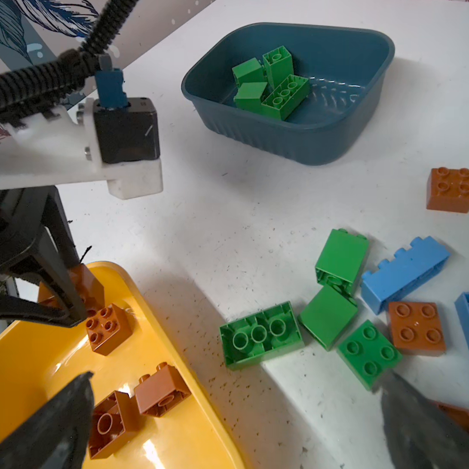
For the green brick at (369, 354) and the yellow tray at (183, 448), the object farther from the fingertips of the gripper is the yellow tray.
With respect to the brown lego at (449, 185), the fingertips show up on the left side of the frame.
The brown lego at (449, 185) is the target; the vertical direction the green brick at (369, 354) needs to travel in the image is up.
